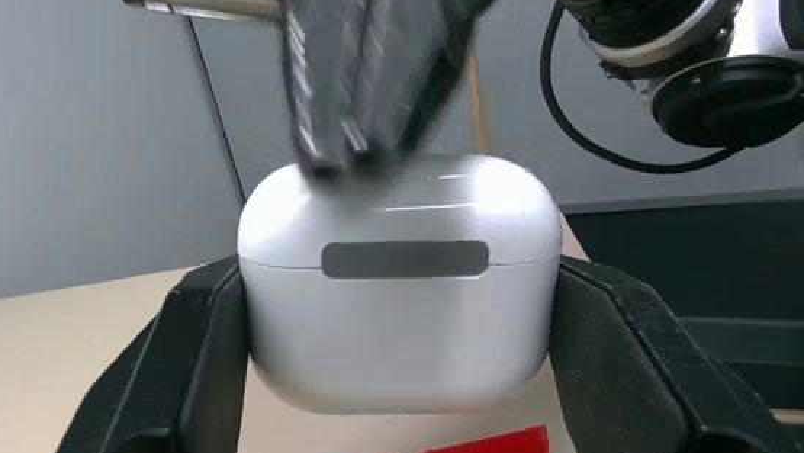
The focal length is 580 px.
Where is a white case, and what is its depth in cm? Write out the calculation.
Position in the image: (399, 294)
Edge pixels: (245, 284), (553, 284)
Size in pixels = 553 − 245 = 308 px
Real size ≈ 4.7 cm
Distance = focal length × real size ÷ size in pixels = 580 × 4.7 ÷ 308 = 8.9 cm
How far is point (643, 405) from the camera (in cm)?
6.5
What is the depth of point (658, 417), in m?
0.063
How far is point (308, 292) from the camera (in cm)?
8.7
